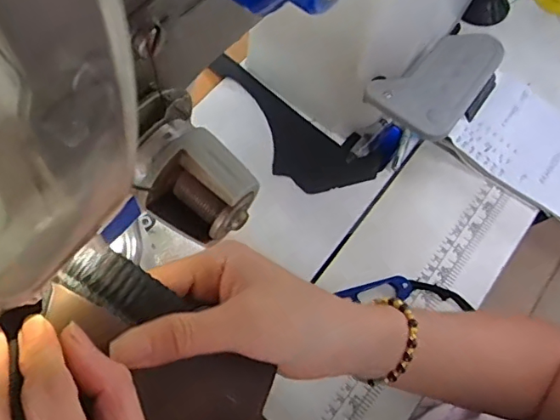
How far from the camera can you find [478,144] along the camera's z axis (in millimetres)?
484

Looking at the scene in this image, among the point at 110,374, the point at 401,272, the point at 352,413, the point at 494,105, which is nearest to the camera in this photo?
the point at 110,374

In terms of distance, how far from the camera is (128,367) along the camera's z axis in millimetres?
211

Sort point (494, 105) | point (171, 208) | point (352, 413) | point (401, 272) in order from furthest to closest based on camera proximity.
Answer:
point (494, 105) > point (401, 272) > point (352, 413) > point (171, 208)

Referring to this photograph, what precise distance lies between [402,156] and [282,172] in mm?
109

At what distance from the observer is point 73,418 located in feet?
0.561

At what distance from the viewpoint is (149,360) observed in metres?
0.214

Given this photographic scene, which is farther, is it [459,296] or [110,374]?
[459,296]

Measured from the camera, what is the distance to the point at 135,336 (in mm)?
215

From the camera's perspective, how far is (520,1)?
2.012 ft

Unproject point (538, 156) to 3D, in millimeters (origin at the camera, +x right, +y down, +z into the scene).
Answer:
(245, -50, 488)

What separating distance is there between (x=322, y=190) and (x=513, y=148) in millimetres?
188

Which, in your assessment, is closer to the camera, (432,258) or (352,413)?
(352,413)

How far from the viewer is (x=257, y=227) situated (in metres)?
0.444

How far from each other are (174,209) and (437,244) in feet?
1.234

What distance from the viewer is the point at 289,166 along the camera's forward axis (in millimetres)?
465

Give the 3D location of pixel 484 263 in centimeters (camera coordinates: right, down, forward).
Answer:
(17.4, 4.5, 43.9)

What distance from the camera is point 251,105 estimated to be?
489mm

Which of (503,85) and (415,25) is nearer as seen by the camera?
(415,25)

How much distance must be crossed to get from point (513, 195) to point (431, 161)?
0.079m

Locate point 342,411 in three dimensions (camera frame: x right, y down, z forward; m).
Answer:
(0.047, 0.150, 0.385)

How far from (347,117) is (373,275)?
151 millimetres

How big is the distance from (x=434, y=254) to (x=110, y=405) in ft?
1.040
